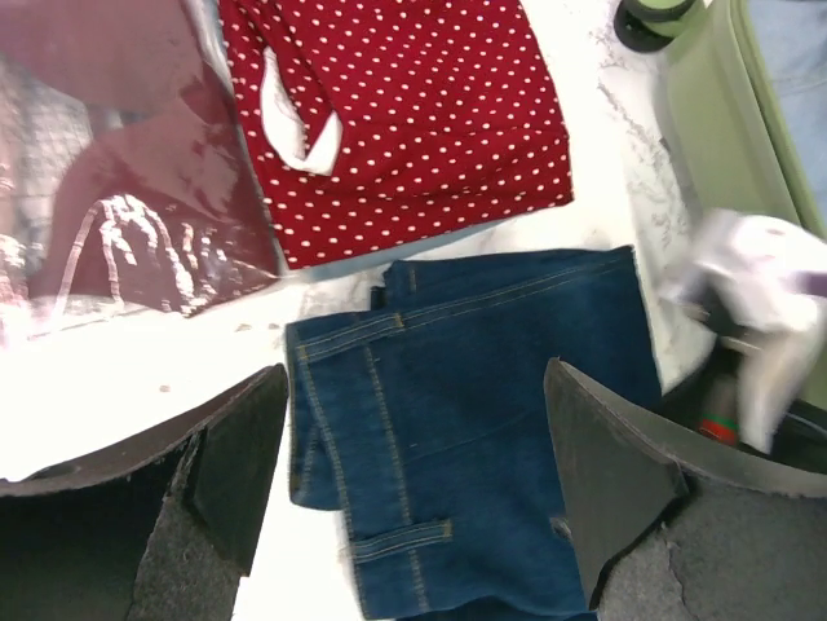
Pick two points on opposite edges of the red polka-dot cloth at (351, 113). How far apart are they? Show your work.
True size ≈ 21.0 cm
Edges: (246, 138), (545, 68)
Size in pixels = √((545 - 246)² + (138 - 68)²) = 307 px
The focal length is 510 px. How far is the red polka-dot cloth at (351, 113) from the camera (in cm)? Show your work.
Depth = focal length × true size / size in pixels = 510 × 21.0 / 307 = 34.9 cm
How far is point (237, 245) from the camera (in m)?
0.334
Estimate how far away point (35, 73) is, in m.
0.331
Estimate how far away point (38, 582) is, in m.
0.057
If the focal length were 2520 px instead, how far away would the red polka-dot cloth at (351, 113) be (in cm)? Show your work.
Depth = focal length × true size / size in pixels = 2520 × 21.0 / 307 = 172.4 cm
